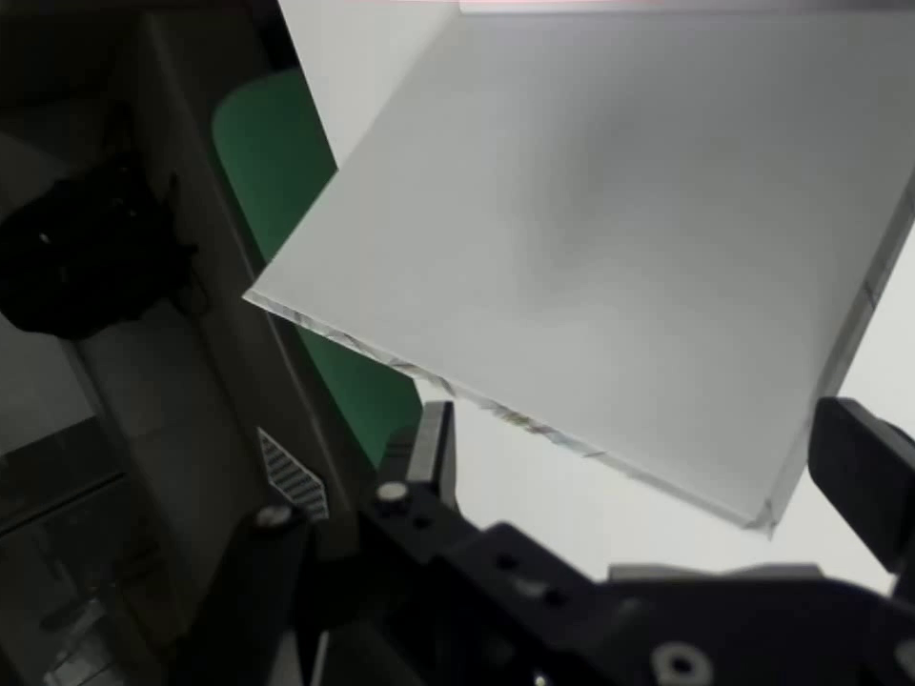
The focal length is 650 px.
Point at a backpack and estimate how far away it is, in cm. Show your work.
Pixel: (81, 258)
Endpoints: (0, 311), (168, 205)
Size in the image = sqrt((168 - 0)**2 + (311 - 205)**2) = 199 px
Actual size ~ 46.3 cm
Distance = focal length * actual size / size in the image = 650 * 46.3 / 199 = 151.2 cm
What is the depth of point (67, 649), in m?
2.32
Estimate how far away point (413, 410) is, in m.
0.61
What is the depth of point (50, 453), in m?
2.29
